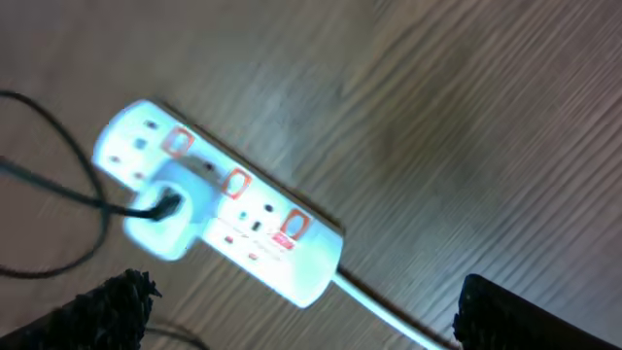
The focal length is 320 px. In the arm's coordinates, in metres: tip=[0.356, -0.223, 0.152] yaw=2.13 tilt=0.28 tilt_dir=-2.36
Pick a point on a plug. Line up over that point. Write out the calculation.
Plug: pixel (161, 210)
Where the gripper would land: (322, 186)
Error right in the image ≈ -0.102 m
Error up in the image ≈ -0.006 m
Image right, in the arm's axes = (cos(yaw), sin(yaw)) = (cos(2.13), sin(2.13)) = (-0.531, 0.848)
Image up, in the arm's axes = (-sin(yaw), cos(yaw)) = (-0.848, -0.531)
Move = error right × image right + error up × image up = -0.102 × (-0.531, 0.848) + (-0.006) × (-0.848, -0.531) = (0.059, -0.083) m
Target = tip + move = (0.356, -0.223) + (0.059, -0.083) = (0.415, -0.306) m
Distance to move = √(0.059² + (-0.083)²) = 0.102 m
Lined up already (within 0.02 m)? 0.102 ≥ 0.02, so no
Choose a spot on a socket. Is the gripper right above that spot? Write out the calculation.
Socket: pixel (225, 216)
Where the gripper would land: (322, 186)
Error right in the image ≈ -0.072 m
Error up in the image ≈ -0.020 m
Image right, in the arm's axes = (cos(yaw), sin(yaw)) = (cos(2.13), sin(2.13)) = (-0.531, 0.848)
Image up, in the arm's axes = (-sin(yaw), cos(yaw)) = (-0.848, -0.531)
Move = error right × image right + error up × image up = -0.072 × (-0.531, 0.848) + (-0.020) × (-0.848, -0.531) = (0.055, -0.050) m
Target = tip + move = (0.356, -0.223) + (0.055, -0.050) = (0.411, -0.273) m
Distance to move = √(0.055² + (-0.050)²) = 0.074 m
Lined up (within 0.02 m)? 0.074 ≥ 0.02, so no
